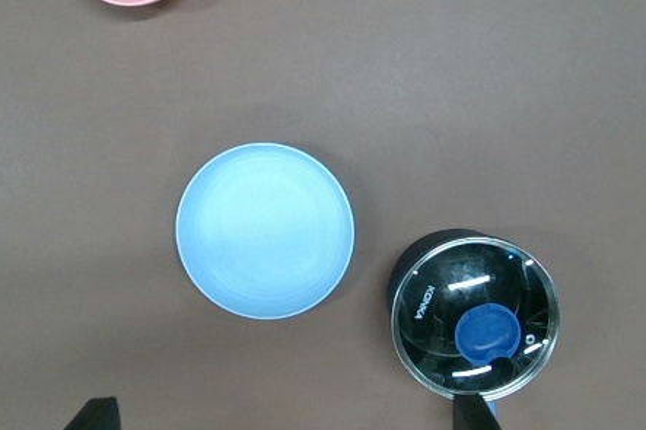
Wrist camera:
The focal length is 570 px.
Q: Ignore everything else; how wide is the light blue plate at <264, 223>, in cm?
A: 19.8 cm
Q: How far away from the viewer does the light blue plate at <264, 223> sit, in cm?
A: 65.2 cm
